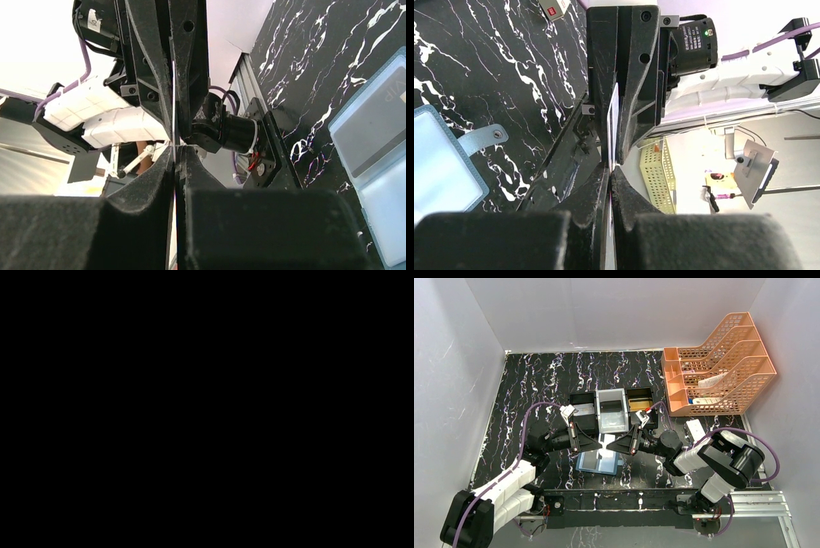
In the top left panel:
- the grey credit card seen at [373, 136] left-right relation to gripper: Right.
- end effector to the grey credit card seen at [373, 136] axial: 1.7 inches.
